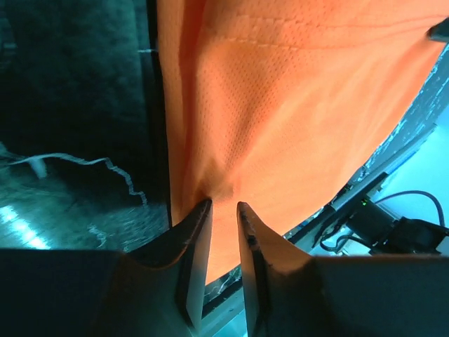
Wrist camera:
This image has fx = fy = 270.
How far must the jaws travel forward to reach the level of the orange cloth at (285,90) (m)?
0.023 m
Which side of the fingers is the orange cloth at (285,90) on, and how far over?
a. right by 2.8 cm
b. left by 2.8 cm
a
